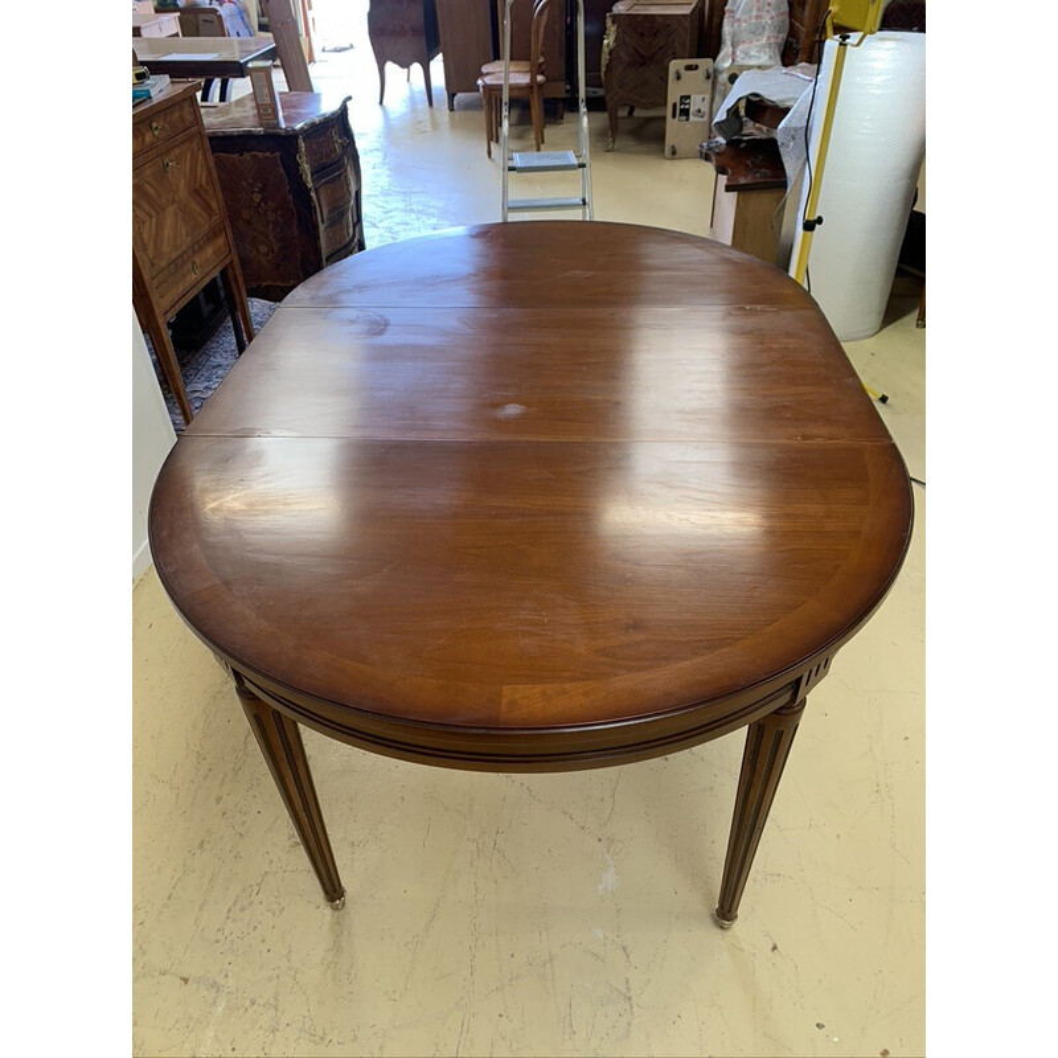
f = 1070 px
The width across the oval wooden table works out to 1.21 m.
The camera is separated from the table apron by 1.52 m.
Of the oval wooden table and the marquetry cabinet at pixel <177, 224>, the more remote from the camera is the marquetry cabinet.
